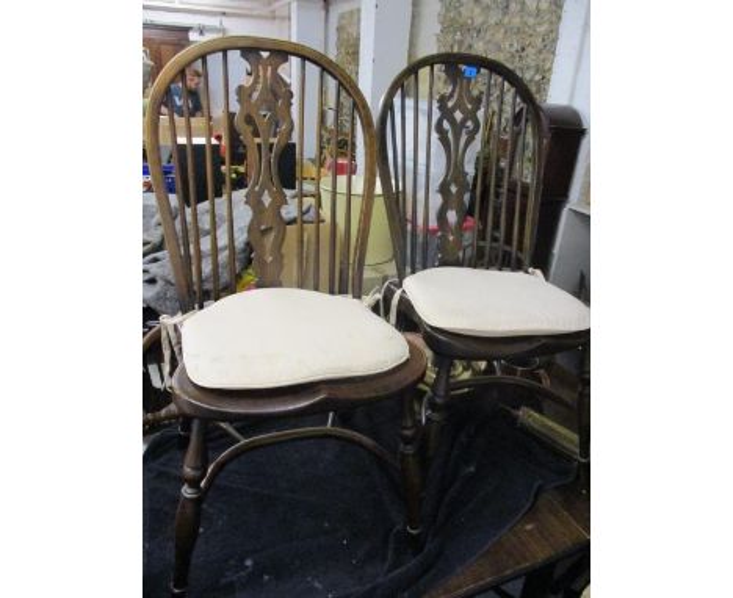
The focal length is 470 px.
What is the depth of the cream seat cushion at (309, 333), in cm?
72.5
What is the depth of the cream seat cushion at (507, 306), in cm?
90.4
